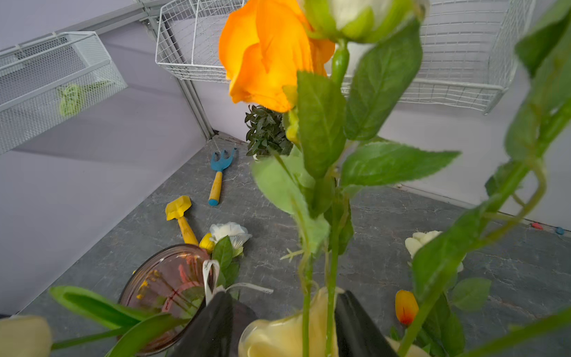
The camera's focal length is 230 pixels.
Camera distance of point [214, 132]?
33.8 in.
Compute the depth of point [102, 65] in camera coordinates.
17.4 in.
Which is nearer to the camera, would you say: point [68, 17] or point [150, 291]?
Point [150, 291].
